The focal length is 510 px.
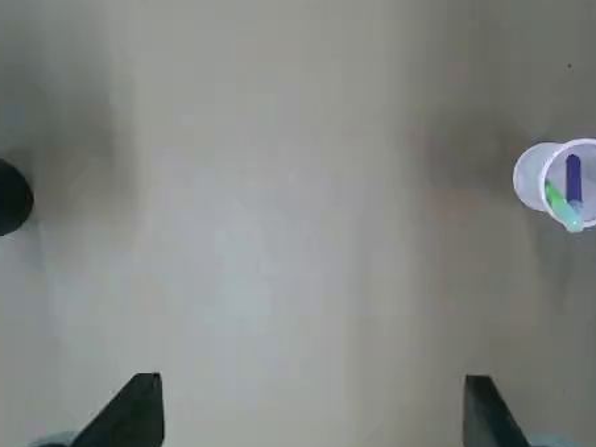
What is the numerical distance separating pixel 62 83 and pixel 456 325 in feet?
1.818

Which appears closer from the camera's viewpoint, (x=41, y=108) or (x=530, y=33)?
(x=530, y=33)

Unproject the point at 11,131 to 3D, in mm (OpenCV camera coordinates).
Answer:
(-338, -110, 632)

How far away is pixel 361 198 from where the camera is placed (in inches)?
24.04

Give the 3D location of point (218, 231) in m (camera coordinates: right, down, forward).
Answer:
(-0.095, 0.009, 0.632)

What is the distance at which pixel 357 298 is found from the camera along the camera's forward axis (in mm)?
631

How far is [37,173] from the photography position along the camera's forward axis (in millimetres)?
638

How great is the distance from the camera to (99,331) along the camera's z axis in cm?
66.6

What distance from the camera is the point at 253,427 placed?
670mm

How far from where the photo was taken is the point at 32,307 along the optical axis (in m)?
0.668

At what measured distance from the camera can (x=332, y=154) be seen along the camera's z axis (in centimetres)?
60.5

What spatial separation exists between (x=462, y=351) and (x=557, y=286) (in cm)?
14.3

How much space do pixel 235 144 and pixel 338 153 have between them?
122mm

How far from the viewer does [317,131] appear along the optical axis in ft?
1.974

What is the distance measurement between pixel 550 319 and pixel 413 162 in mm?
263

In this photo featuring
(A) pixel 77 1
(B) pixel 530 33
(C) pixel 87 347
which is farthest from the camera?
(C) pixel 87 347

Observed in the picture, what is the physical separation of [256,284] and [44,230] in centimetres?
26.6

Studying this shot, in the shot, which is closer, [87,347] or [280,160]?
[280,160]

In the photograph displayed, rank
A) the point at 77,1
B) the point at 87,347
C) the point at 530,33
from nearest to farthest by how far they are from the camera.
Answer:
1. the point at 530,33
2. the point at 77,1
3. the point at 87,347

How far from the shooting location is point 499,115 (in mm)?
581

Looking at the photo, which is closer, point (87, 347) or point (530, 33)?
point (530, 33)

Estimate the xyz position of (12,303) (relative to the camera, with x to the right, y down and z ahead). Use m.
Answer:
(-0.354, 0.100, 0.669)

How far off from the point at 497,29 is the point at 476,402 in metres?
0.550
